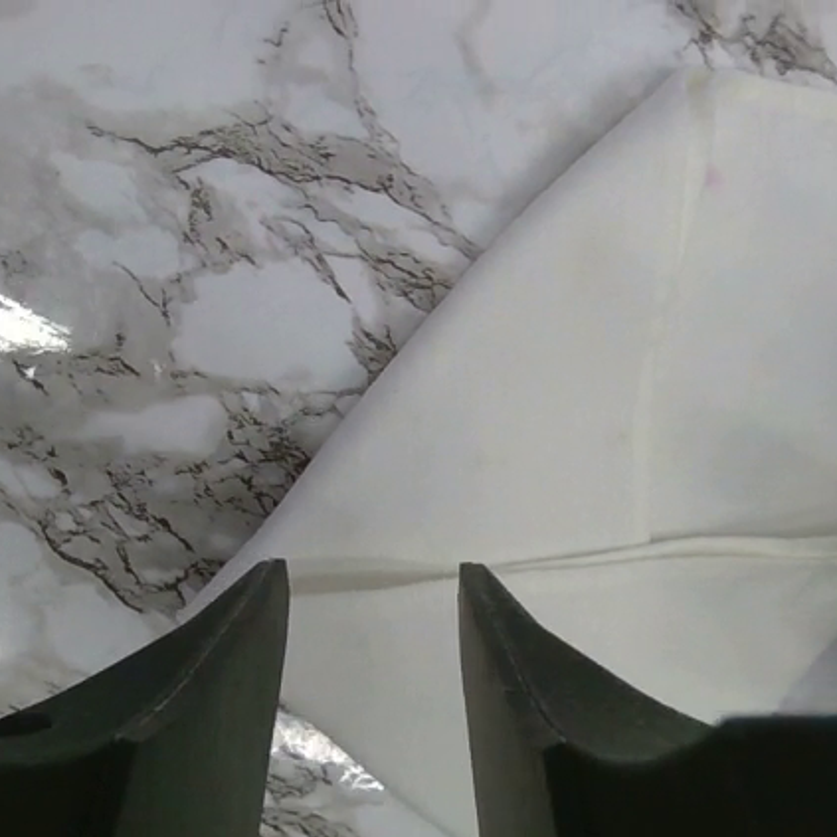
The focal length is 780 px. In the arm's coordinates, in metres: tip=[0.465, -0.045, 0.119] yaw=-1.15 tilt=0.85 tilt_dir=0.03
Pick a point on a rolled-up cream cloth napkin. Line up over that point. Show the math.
Rolled-up cream cloth napkin: pixel (648, 416)
Where the gripper would land: (271, 522)
Offset right in the picture ≈ 0.140 m
Offset up in the picture ≈ 0.028 m
Picture right, in the arm's axes = (cos(yaw), sin(yaw)) = (cos(-1.15), sin(-1.15)) = (0.408, -0.913)
Picture up, in the arm's axes = (-sin(yaw), cos(yaw)) = (0.913, 0.408)
Move = offset right × picture right + offset up × picture up = 0.140 × (0.408, -0.913) + 0.028 × (0.913, 0.408) = (0.083, -0.116) m
New position = tip + move = (0.465, -0.045) + (0.083, -0.116) = (0.548, -0.161) m
Length of the move = √(0.083² + (-0.116)²) = 0.143 m
Lined up to begin with (within 0.02 m)? 0.143 ≥ 0.02, so no
